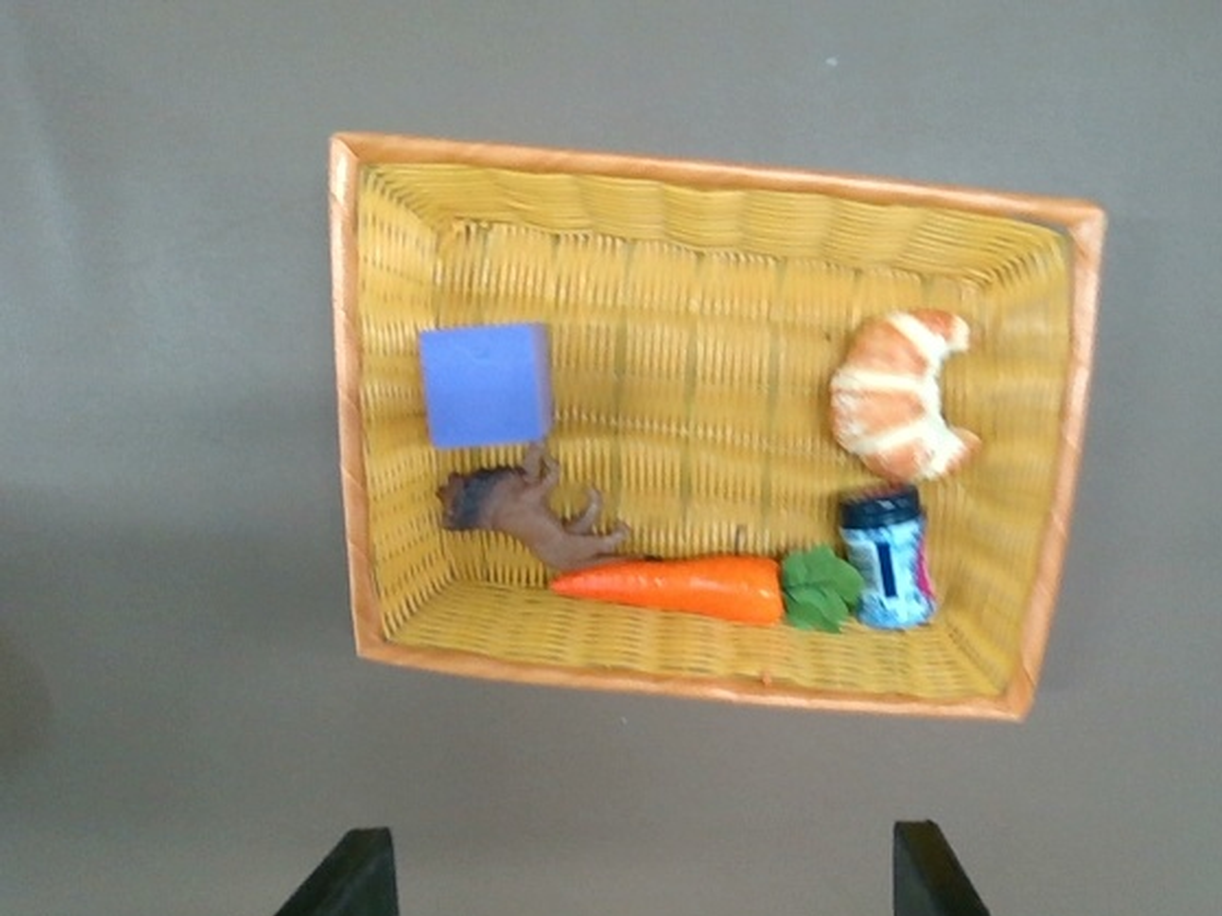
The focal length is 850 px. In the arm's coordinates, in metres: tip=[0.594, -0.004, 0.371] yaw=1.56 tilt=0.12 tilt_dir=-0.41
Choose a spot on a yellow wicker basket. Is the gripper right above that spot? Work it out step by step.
Yellow wicker basket: at (700, 171)
Spot straight below the gripper: (708, 492)
Gap right in the picture ≈ 0.000 m
Gap up in the picture ≈ 0.174 m
Picture right, in the arm's axes = (cos(yaw), sin(yaw)) = (cos(1.56), sin(1.56)) = (0.011, 1.000)
Picture up, in the arm's axes = (-sin(yaw), cos(yaw)) = (-1.000, 0.011)
Move = gap right × picture right + gap up × picture up = 0.000 × (0.011, 1.000) + 0.174 × (-1.000, 0.011) = (-0.174, 0.002) m
Target = tip + move = (0.594, -0.004) + (-0.174, 0.002) = (0.420, -0.002) m
Distance to move = √((-0.174)² + 0.002²) = 0.174 m
Lined up (within 0.02 m)? 0.174 ≥ 0.02, so no
